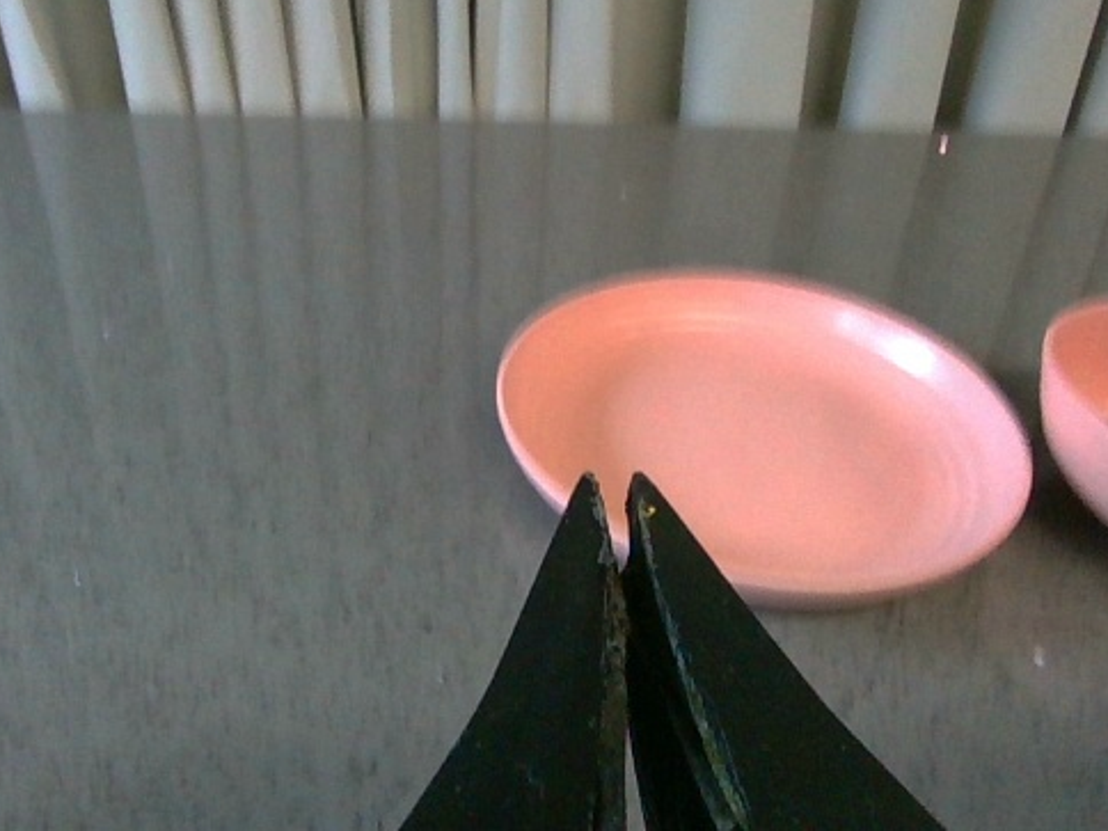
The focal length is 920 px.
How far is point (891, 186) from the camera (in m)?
0.64
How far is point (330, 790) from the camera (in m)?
0.24
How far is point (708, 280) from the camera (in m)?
0.43
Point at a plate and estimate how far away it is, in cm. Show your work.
Position in the image: (836, 452)
Endpoints: (512, 339), (1010, 528)
Span in pixels = √((1010 − 512)² + (528 − 339)²) = 533 px
Actual span ≈ 19.1 cm
Depth = focal length × actual span ÷ span in pixels = 920 × 19.1 ÷ 533 = 33.0 cm
